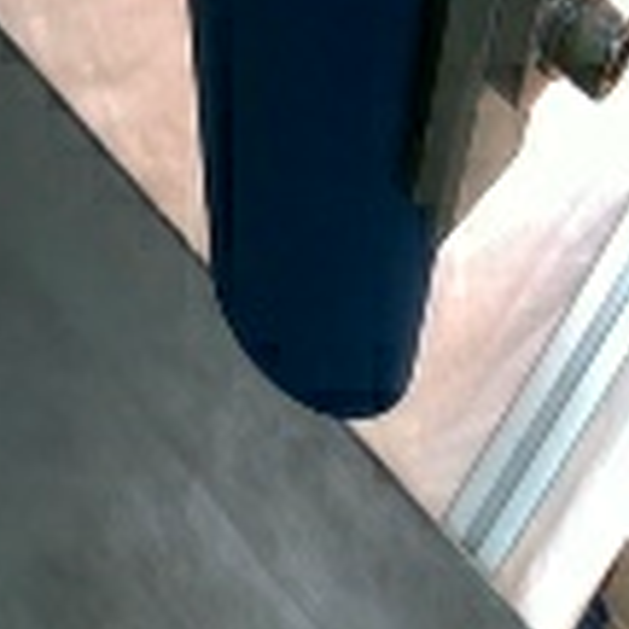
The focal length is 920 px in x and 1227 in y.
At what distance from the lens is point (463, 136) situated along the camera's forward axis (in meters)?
0.120

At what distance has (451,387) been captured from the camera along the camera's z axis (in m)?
0.593

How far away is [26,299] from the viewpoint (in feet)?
1.658

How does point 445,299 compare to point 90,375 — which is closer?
point 90,375

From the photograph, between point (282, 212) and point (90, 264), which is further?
point (90, 264)

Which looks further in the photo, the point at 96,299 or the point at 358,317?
the point at 96,299

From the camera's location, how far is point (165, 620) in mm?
444

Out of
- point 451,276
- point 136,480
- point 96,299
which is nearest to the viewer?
point 136,480

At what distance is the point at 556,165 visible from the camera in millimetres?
581

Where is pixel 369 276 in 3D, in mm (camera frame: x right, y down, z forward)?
(9, -5, 145)

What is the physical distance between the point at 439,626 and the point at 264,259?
0.358 meters

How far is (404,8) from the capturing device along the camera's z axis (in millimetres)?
114

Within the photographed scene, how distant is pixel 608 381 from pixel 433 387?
0.111 metres

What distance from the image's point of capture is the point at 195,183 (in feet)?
2.092

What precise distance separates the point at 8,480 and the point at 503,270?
1.031ft

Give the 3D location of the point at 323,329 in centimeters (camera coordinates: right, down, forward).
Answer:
(0.1, 0.2, 15.3)

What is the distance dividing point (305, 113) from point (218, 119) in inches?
0.71

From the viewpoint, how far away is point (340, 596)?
0.471 metres

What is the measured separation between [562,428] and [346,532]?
0.462 feet

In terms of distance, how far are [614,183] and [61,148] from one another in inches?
13.50

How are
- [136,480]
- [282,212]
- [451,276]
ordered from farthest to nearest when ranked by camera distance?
[451,276] → [136,480] → [282,212]

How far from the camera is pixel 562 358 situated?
21.45 inches

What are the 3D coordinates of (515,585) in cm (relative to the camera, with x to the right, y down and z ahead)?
(11.6, 11.7, 54.9)
